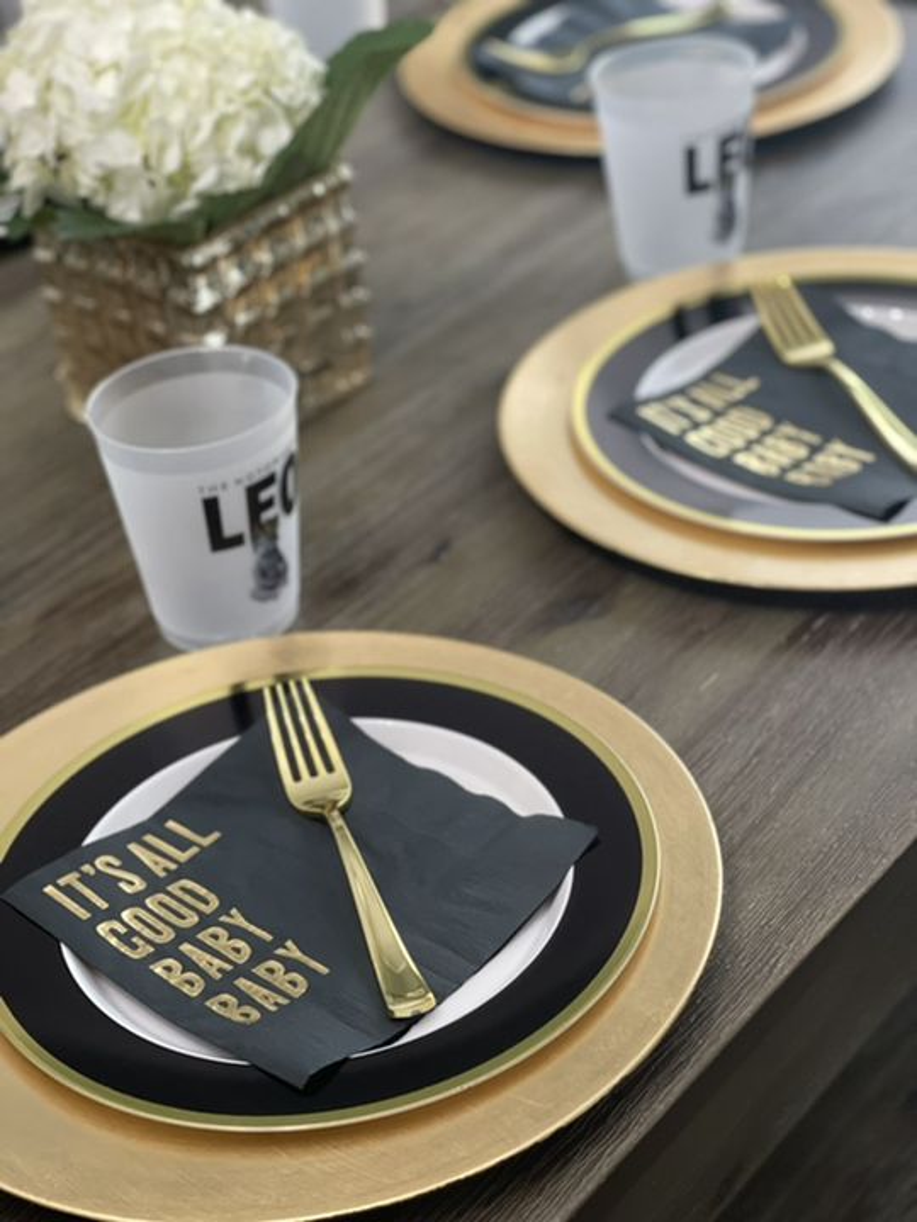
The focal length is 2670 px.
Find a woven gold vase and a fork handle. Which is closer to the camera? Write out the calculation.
Woven gold vase: pixel (221, 296), depth ≈ 130.6 cm
Fork handle: pixel (381, 932), depth ≈ 102.5 cm
Compare the depths: 102.5 < 130.6
Closer to the camera: fork handle
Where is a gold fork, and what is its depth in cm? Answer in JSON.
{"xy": [328, 801], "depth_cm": 108.9}
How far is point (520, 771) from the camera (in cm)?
108.8
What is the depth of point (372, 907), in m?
1.04
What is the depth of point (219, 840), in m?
1.07
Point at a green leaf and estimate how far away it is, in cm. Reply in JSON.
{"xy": [343, 100], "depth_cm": 129.8}
